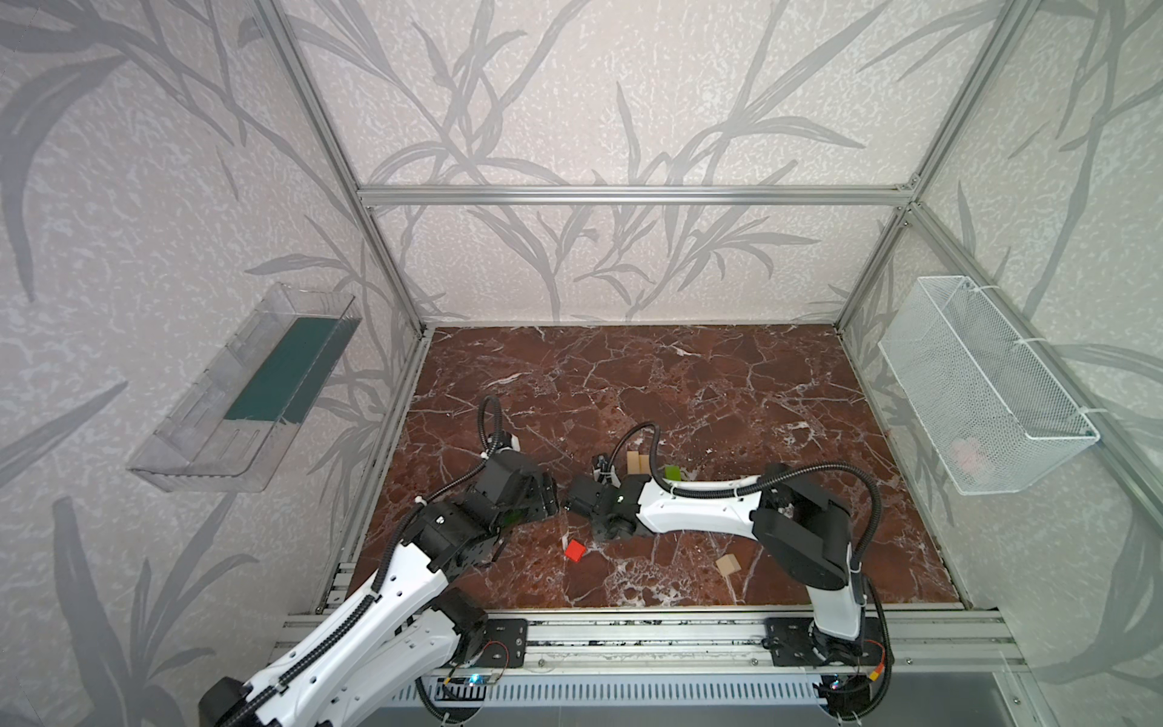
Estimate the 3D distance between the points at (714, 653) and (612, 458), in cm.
36.2
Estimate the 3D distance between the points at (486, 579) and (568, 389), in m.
0.45
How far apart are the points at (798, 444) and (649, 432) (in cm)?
33.5
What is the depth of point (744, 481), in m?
0.54
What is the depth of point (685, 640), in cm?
76.6
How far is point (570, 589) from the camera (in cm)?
81.1
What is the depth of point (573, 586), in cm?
81.4
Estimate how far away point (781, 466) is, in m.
0.51
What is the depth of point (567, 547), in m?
0.85
